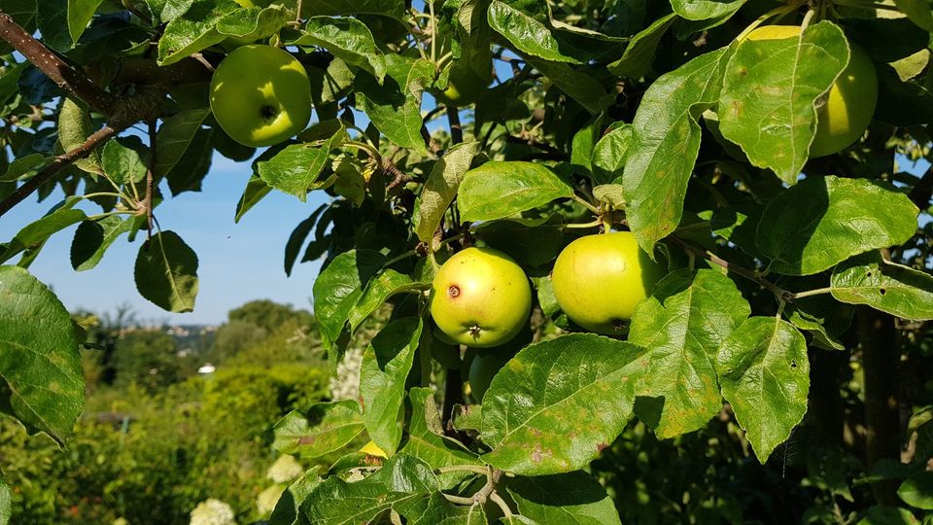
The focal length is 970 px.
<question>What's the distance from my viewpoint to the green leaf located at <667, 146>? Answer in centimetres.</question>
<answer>52.1</answer>
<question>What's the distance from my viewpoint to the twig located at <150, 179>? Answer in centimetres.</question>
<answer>74.4</answer>
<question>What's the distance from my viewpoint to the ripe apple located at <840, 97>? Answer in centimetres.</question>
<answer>52.6</answer>
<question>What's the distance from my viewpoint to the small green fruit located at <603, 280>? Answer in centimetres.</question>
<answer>60.8</answer>
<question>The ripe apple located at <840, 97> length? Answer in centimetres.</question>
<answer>7.0</answer>
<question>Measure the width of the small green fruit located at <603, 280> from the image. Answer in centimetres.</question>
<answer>6.2</answer>
